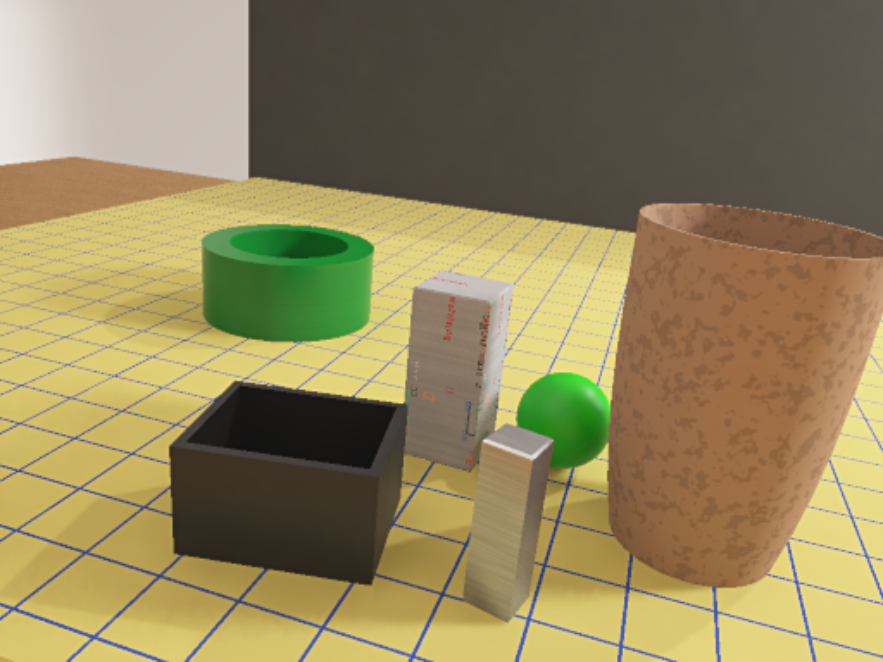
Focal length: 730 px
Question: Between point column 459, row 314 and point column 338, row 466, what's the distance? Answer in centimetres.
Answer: 9

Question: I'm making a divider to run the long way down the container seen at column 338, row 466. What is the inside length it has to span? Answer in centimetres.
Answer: 6

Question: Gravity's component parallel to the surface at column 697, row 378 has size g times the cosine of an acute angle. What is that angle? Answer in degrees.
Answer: 2

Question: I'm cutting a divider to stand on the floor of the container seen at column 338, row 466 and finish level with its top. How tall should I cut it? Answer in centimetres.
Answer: 4

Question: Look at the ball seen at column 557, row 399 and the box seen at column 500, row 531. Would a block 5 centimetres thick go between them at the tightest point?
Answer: yes

